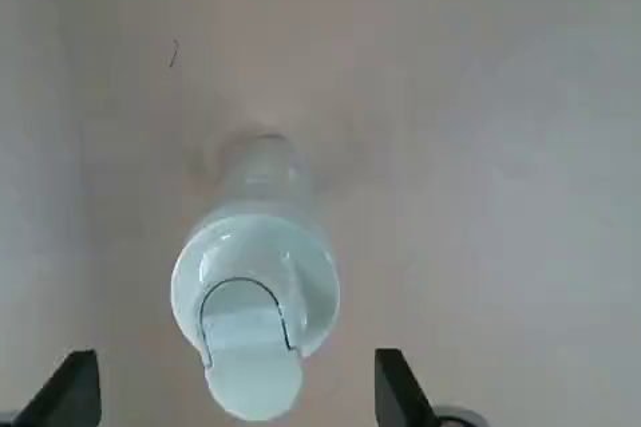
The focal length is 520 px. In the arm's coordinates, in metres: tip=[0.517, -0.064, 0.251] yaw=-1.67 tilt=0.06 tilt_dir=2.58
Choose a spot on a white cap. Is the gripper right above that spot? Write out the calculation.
White cap: at (253, 315)
Spot straight below the gripper: (241, 357)
Gap right in the image ≈ 0.004 m
Gap up in the image ≈ 0.016 m
Image right, in the arm's axes = (cos(yaw), sin(yaw)) = (cos(-1.67), sin(-1.67)) = (-0.099, -0.995)
Image up, in the arm's axes = (-sin(yaw), cos(yaw)) = (0.995, -0.099)
Move = gap right × image right + gap up × image up = 0.004 × (-0.099, -0.995) + 0.016 × (0.995, -0.099) = (0.016, -0.006) m
New position = tip + move = (0.517, -0.064) + (0.016, -0.006) = (0.533, -0.070) m
Distance to move = √(0.016² + (-0.006)²) = 0.017 m
Lined up (within 0.02 m)? 0.017 < 0.02, so yes
